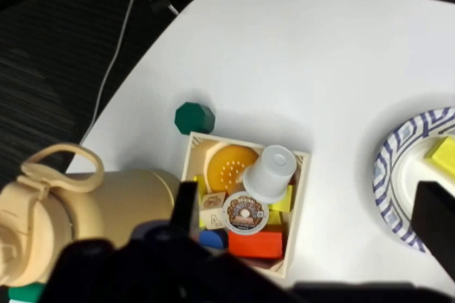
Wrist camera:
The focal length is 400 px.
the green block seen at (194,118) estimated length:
4.8 centimetres.
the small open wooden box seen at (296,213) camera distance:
43.0 centimetres.
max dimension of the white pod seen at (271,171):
6.1 centimetres.
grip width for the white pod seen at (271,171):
4.0 centimetres.
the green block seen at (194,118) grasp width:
3.4 centimetres.
